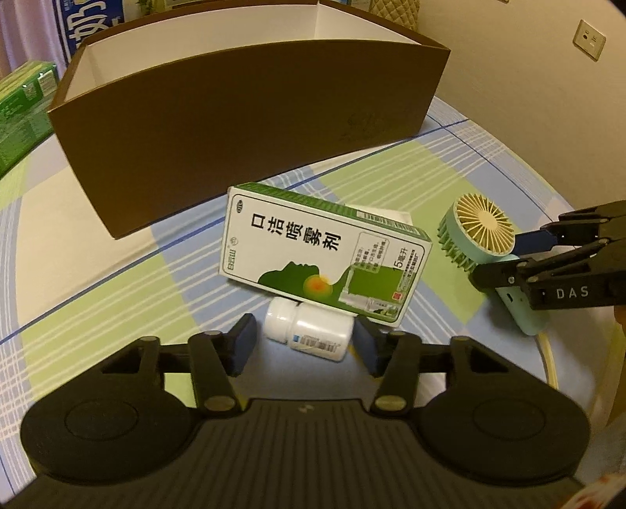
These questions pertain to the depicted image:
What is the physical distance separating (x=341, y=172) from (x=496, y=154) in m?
0.245

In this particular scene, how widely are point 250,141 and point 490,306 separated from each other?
0.225m

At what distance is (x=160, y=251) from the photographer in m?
0.197

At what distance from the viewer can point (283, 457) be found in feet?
0.147

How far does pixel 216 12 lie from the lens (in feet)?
0.899

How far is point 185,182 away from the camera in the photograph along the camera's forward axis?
0.649ft

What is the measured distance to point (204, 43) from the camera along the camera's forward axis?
0.305 metres

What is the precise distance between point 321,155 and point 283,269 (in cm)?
13.8

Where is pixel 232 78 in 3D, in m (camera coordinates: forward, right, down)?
(0.152, -0.044, -0.104)

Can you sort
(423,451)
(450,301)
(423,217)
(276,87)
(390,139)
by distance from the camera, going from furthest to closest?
(390,139)
(423,217)
(450,301)
(276,87)
(423,451)

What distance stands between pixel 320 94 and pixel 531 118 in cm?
80.2

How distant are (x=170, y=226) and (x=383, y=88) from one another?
0.701 feet

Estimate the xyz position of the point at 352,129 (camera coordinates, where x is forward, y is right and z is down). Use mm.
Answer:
(250, 43, -110)

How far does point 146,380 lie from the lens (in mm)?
63

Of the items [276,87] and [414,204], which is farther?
[414,204]

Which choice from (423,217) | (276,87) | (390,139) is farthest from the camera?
(390,139)

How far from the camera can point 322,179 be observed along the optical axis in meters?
0.254

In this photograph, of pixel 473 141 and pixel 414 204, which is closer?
pixel 414 204

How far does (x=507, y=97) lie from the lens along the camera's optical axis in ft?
2.044

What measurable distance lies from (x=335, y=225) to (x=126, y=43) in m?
0.350

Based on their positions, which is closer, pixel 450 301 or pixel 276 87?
pixel 276 87

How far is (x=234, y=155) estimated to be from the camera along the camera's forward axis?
0.666ft

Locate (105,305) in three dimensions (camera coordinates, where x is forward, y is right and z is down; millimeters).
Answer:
(167, -141, 39)
